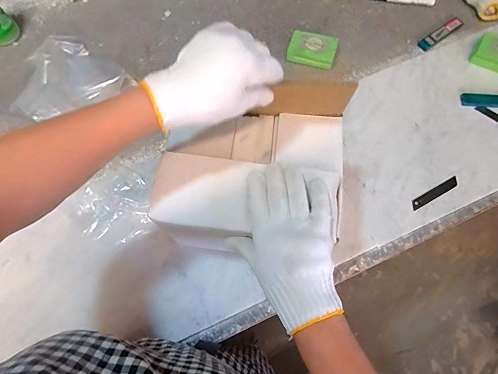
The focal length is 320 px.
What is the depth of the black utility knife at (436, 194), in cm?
55.9
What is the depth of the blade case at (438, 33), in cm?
68.8
